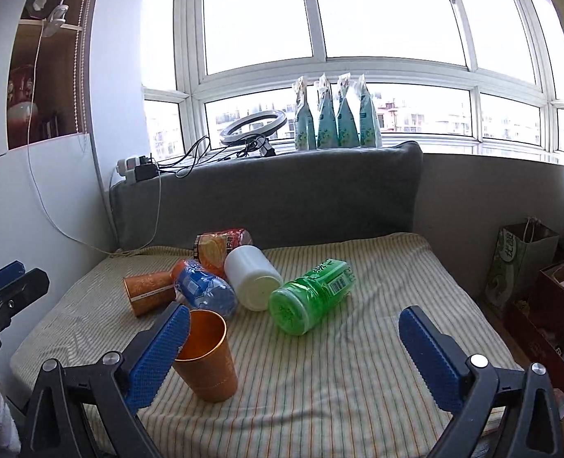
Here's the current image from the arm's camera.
The surface at [285, 249] appears at a camera distance of 54.6 cm.
The picture puts the surface at [192, 401] at a depth of 21.8 cm.
The distance from the camera to the surface at [312, 275] comes out to 32.9 cm.
